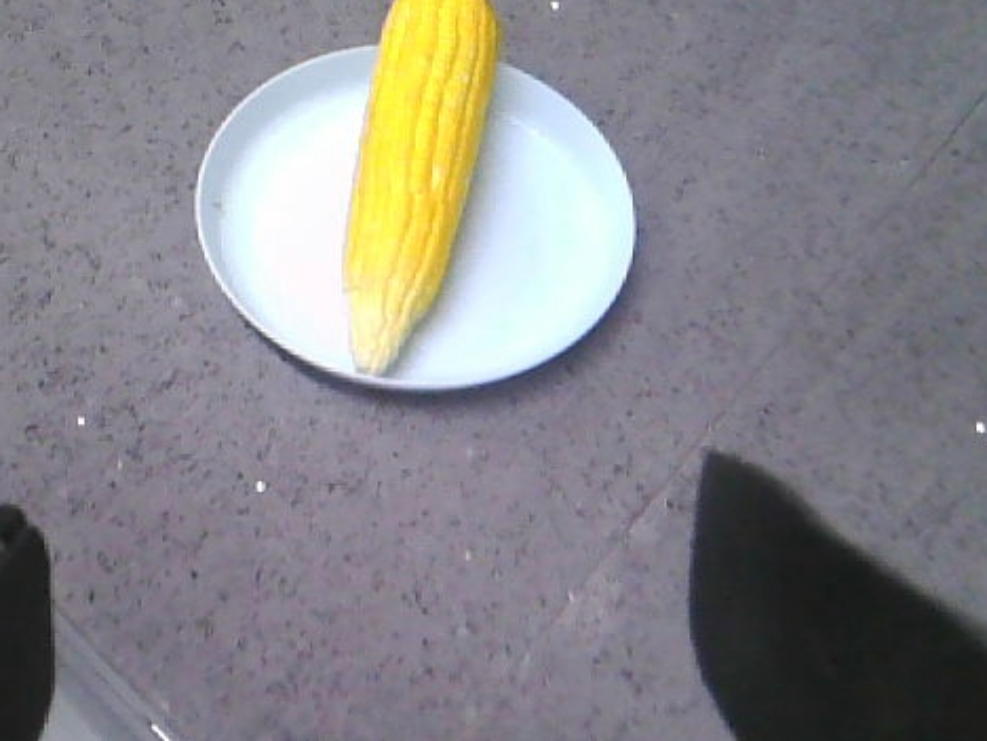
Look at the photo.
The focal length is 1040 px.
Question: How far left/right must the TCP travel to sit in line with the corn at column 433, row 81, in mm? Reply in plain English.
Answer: I need to move sideways to line up with the corn at column 433, row 81, and the move is 25 mm to the right.

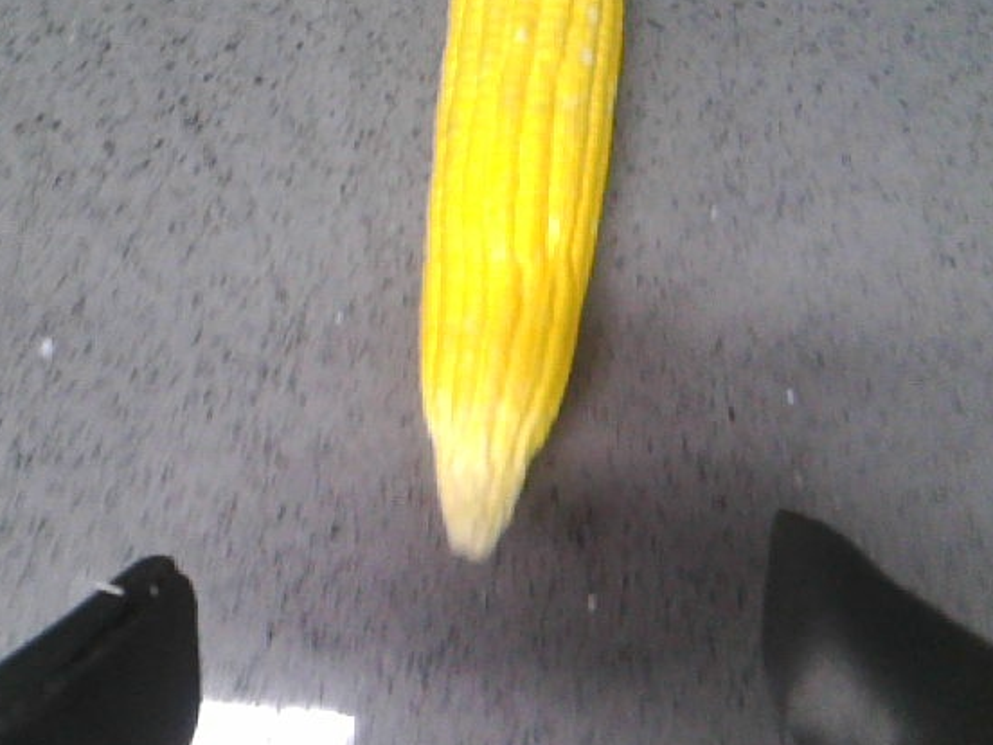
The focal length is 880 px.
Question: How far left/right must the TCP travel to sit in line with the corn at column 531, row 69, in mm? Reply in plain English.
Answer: I need to move sideways to line up with the corn at column 531, row 69, and the move is 12 mm to the right.

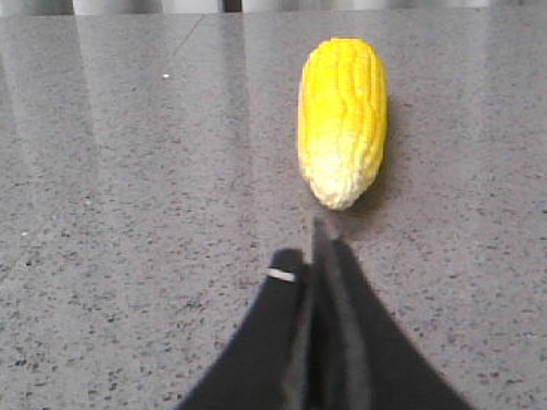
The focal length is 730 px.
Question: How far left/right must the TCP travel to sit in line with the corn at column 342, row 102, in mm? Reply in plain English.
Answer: I need to move sideways to line up with the corn at column 342, row 102, and the move is 15 mm to the right.

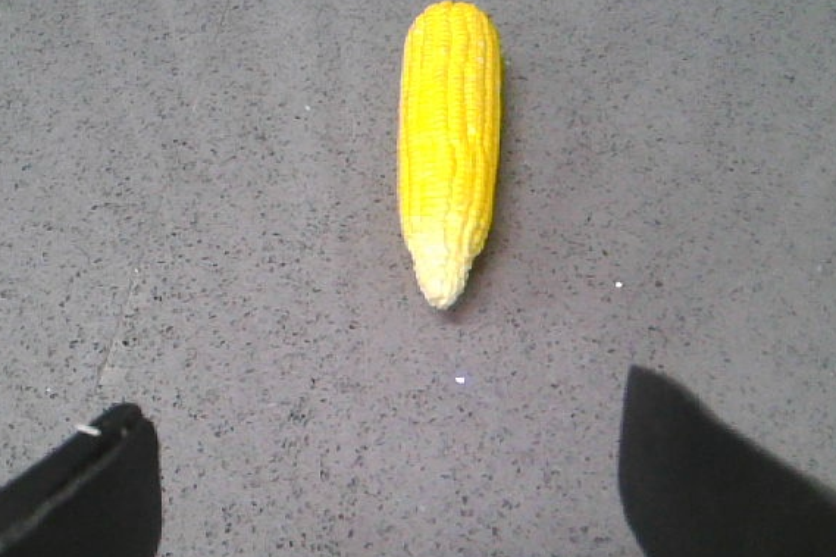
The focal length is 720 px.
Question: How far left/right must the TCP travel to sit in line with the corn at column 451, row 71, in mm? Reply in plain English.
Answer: I need to move sideways to line up with the corn at column 451, row 71, and the move is 29 mm to the right.

